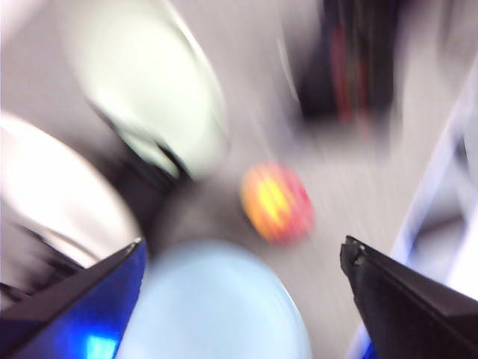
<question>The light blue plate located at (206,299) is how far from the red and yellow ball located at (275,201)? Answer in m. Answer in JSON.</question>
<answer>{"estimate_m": 0.141}</answer>
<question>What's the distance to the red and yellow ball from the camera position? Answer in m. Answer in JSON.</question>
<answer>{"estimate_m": 0.371}</answer>
